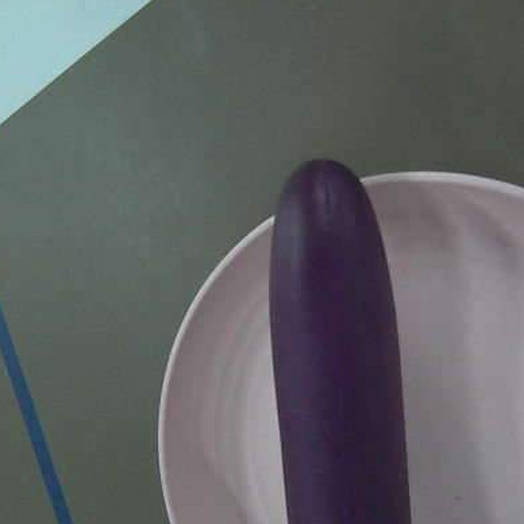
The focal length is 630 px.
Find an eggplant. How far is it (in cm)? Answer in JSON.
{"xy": [336, 376], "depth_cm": 18.6}
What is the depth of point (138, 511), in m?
0.300
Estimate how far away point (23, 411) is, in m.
0.329
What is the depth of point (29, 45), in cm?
42.6
